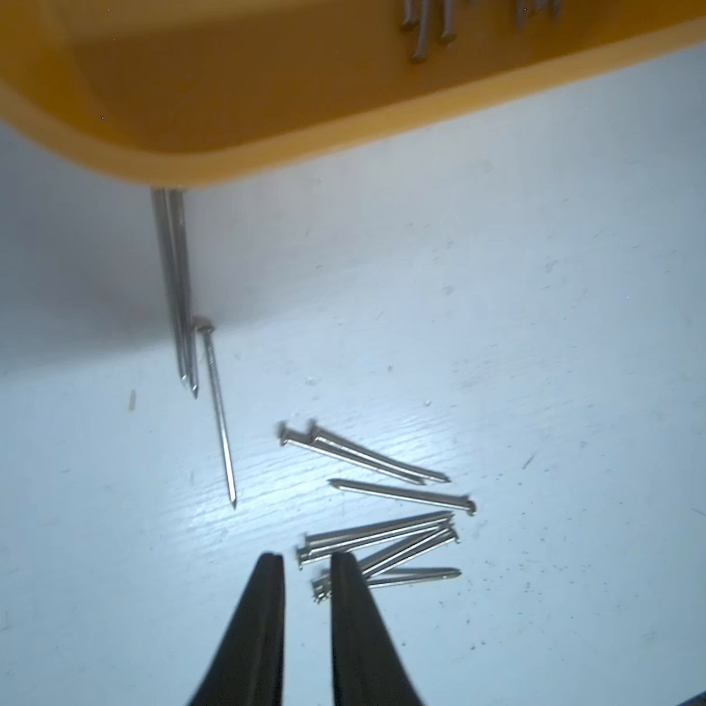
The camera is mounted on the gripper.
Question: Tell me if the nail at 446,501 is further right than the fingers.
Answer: yes

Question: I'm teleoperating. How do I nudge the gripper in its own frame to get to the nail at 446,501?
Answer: right: 0.064 meters; down: 0.060 meters; forward: 0.076 meters

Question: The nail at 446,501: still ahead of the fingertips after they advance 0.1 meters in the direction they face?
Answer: no

